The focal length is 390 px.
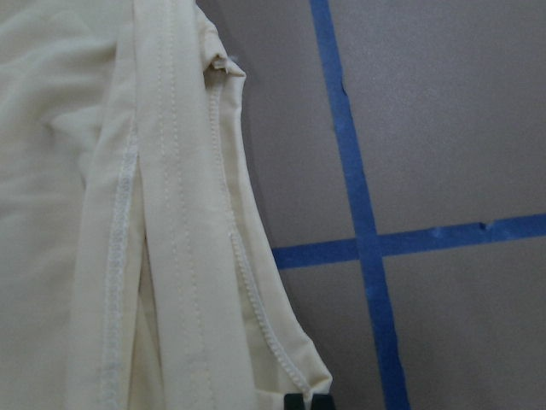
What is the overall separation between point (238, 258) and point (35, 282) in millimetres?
96

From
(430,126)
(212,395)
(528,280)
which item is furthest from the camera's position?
(430,126)

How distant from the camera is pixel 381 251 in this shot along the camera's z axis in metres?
0.178

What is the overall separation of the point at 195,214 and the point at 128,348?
62 mm

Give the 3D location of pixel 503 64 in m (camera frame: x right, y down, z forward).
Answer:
(0.116, -0.070, 0.199)

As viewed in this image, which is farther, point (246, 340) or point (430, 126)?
point (430, 126)

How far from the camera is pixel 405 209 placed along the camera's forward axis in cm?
18.2

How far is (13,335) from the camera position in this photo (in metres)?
0.177

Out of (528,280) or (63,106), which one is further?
(63,106)

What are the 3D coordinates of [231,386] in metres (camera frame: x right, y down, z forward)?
(-0.016, 0.070, 0.151)

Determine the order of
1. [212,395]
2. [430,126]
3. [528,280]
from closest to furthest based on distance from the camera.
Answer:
[212,395], [528,280], [430,126]

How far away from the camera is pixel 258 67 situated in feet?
0.678

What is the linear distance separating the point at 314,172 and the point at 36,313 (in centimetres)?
14.3

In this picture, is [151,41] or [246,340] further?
[151,41]

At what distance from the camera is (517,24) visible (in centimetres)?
20.5

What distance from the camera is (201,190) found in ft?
0.586

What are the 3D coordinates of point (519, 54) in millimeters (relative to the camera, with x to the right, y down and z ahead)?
(125, -76, 200)

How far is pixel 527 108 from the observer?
0.630 feet

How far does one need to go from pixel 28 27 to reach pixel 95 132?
0.082 m

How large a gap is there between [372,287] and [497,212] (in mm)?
68

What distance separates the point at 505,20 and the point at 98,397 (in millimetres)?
264

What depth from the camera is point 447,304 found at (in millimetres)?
170

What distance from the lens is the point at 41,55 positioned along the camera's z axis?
0.216 m
